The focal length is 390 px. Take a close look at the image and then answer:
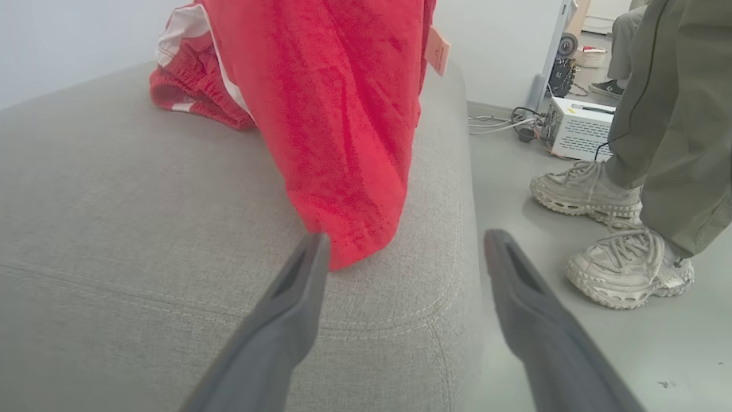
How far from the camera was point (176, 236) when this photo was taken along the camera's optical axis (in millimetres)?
271

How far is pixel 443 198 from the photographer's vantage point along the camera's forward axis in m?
0.344

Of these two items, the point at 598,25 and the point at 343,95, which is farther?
the point at 598,25

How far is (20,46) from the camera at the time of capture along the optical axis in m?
0.548

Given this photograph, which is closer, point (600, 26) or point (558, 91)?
point (558, 91)

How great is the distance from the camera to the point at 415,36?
20.7 cm

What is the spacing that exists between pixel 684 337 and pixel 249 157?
0.756 m

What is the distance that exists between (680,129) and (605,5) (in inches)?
146.48

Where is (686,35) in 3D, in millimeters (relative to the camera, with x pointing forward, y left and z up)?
(471, -440, 235)

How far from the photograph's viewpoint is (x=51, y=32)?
1.915 ft

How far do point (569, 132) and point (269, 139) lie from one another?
45.38 inches

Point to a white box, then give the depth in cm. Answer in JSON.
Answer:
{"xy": [579, 128], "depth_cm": 112.8}

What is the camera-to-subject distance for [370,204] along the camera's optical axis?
0.239m

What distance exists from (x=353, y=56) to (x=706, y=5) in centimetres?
53.2

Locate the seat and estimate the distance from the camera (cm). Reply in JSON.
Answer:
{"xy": [102, 244], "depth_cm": 26.6}

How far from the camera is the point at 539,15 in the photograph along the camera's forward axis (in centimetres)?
119.5

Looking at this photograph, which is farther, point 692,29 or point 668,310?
point 668,310

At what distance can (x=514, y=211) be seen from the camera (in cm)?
94.0

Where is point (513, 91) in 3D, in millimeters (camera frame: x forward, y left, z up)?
(1337, -528, 414)
